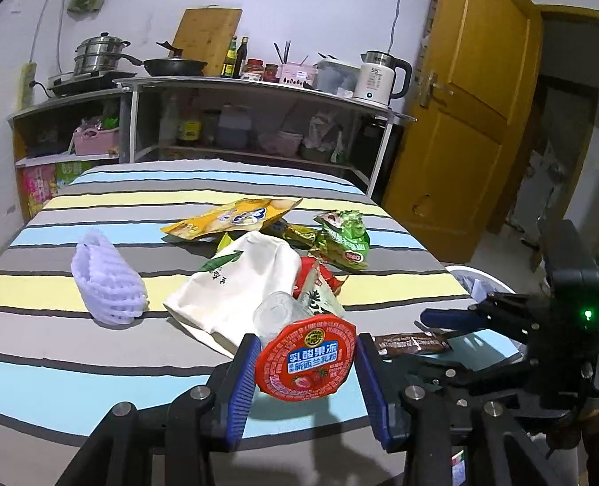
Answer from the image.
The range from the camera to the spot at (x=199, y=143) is 120 centimeters.
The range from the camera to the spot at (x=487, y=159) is 119 centimeters.
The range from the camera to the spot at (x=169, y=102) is 105 centimeters.
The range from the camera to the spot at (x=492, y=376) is 12 centimeters.
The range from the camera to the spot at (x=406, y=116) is 94 centimeters.
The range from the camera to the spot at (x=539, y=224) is 255 centimeters.
